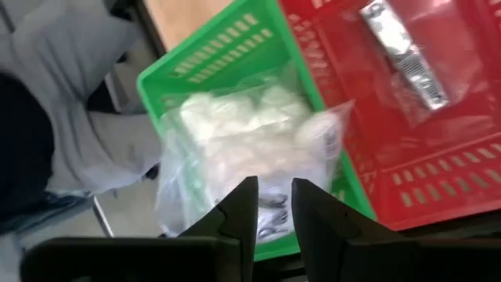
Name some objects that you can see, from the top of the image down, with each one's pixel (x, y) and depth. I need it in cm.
1. green plastic basket: [249, 37]; 17.3 cm
2. clear plastic bag: [424, 80]; 15.8 cm
3. clear plastic bag: [206, 100]; 17.4 cm
4. white cotton ball: [229, 107]; 16.5 cm
5. white cotton ball: [193, 114]; 17.1 cm
6. white cotton ball: [254, 124]; 15.4 cm
7. white cotton ball: [228, 128]; 16.0 cm
8. white cotton ball: [322, 134]; 13.6 cm
9. white cotton ball: [277, 143]; 14.5 cm
10. white cotton ball: [212, 147]; 15.9 cm
11. white cotton ball: [236, 154]; 15.2 cm
12. white cotton ball: [291, 160]; 14.1 cm
13. red plastic basket: [448, 166]; 15.5 cm
14. white cotton ball: [255, 166]; 14.7 cm
15. white cotton ball: [216, 168]; 15.6 cm

